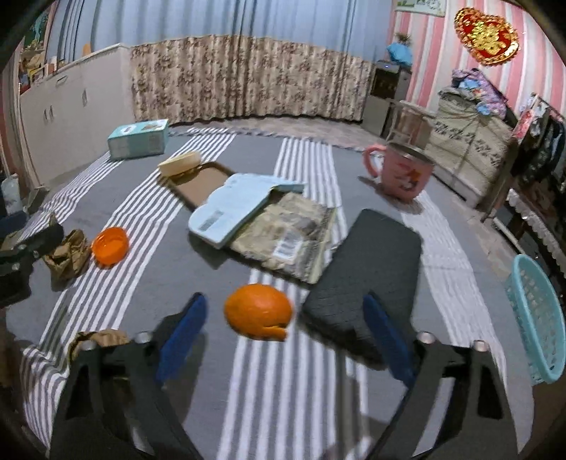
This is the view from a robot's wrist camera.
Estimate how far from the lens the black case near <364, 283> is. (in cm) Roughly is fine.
~15 cm
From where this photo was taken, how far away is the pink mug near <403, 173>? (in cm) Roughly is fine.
~25 cm
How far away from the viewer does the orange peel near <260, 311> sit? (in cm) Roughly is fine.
~13 cm
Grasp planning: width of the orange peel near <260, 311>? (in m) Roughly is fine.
~0.05 m
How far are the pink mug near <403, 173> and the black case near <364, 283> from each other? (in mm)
~183 mm
